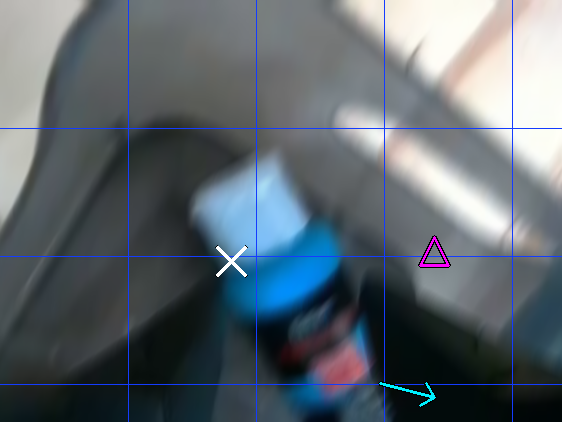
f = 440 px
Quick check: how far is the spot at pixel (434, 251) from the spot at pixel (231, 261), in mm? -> The distance is about 89 mm.
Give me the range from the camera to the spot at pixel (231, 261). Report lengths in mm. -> It's 115 mm away.
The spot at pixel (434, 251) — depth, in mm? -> The depth is 168 mm.
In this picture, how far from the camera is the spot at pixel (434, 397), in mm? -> The spot at pixel (434, 397) sits about 72 mm away.
